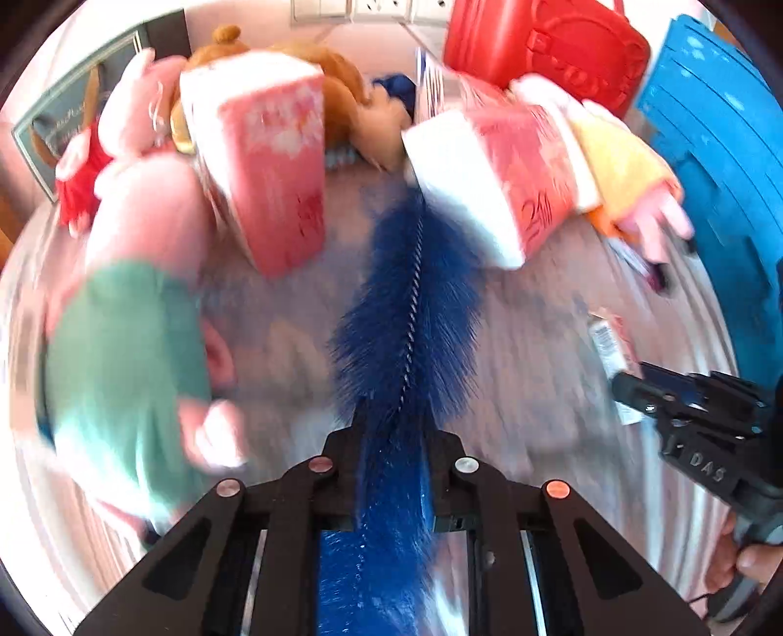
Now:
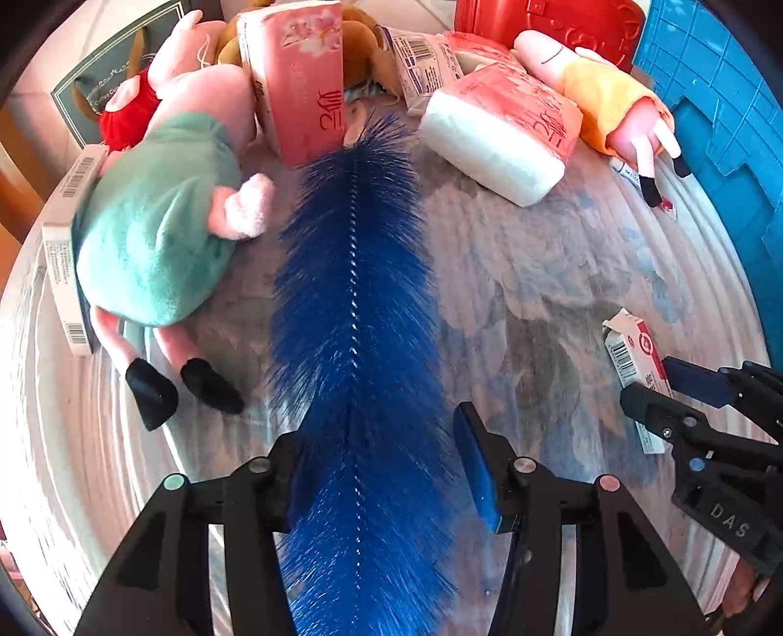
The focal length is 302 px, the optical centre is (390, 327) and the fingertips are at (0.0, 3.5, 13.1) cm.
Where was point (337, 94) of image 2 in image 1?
[319, 199]
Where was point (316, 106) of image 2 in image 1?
[295, 218]
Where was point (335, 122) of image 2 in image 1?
[318, 229]
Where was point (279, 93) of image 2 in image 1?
[243, 208]
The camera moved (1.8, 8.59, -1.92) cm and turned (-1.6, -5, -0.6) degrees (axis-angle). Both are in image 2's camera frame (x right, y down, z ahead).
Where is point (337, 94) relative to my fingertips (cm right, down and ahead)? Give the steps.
Match in image 1: (319, 199)
Lens distortion: too large to triangulate
Estimated depth ≈ 14.2 cm
Right of the camera ≈ -3.2 cm
Down from the camera ≈ -14.3 cm
From the fingertips = (right, down, depth) - fingertips = (-3.2, -14.3, 14.2) - (0.0, 3.5, 13.1) = (-3.2, -17.8, 1.1) cm
Between the fingers? no
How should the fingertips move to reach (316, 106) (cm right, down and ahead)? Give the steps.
Match in image 1: (295, 218)
Lens distortion: too large to triangulate
Estimated depth ≈ 14.2 cm
Right of the camera ≈ -4.4 cm
Down from the camera ≈ -13.3 cm
From the fingertips = (right, down, depth) - fingertips = (-4.4, -13.3, 14.2) - (0.0, 3.5, 13.1) = (-4.4, -16.8, 1.1) cm
Between the fingers? no
